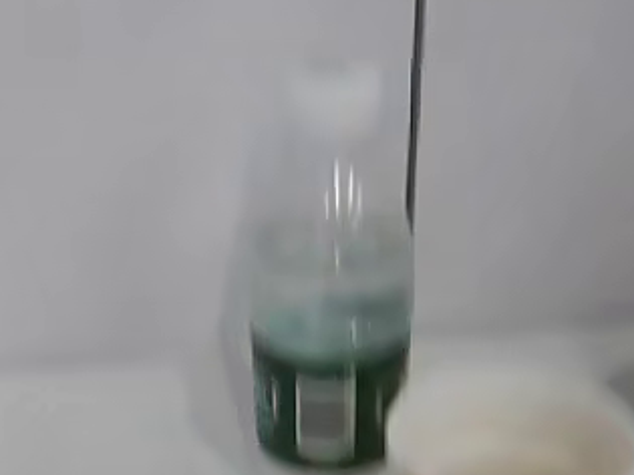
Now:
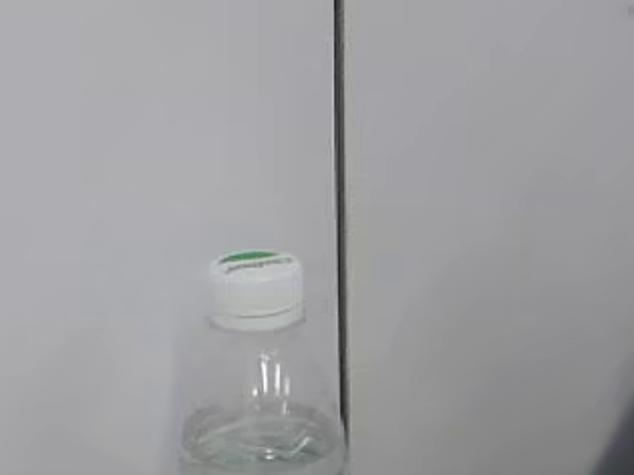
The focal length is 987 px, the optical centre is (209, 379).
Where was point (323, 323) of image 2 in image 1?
[393, 137]
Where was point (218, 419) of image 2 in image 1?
[290, 222]
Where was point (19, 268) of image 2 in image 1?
[95, 74]
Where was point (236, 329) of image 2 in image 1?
[313, 130]
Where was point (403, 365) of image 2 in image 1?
[471, 182]
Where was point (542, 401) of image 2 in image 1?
[609, 222]
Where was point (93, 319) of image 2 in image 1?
[166, 127]
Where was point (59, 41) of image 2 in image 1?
out of view
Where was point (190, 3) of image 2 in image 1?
out of view
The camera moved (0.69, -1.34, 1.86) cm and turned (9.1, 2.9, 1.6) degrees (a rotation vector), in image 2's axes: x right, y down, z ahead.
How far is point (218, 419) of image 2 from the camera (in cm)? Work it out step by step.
In image 1: (290, 222)
Lens distortion: small
Corrected for the turn = (290, 222) rotated by (-9.1, -2.9, -1.6) degrees = (237, 379)
Disparity in y = 379 - 419 = -40 px
Pixels from centre = 379 - 379 = 0 px
Depth = (focal length * move down - pixels from centre * move ahead) / disparity = (987 * (-1.34) - 0 * 1.86) / (-40) = (-1322.58 - 0) / (-40) = -1322.58 / (-40) = 33.1 cm
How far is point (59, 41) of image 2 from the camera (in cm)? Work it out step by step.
In image 1: out of view, so can't triangulate
Estimated depth ≈ 37.8 cm
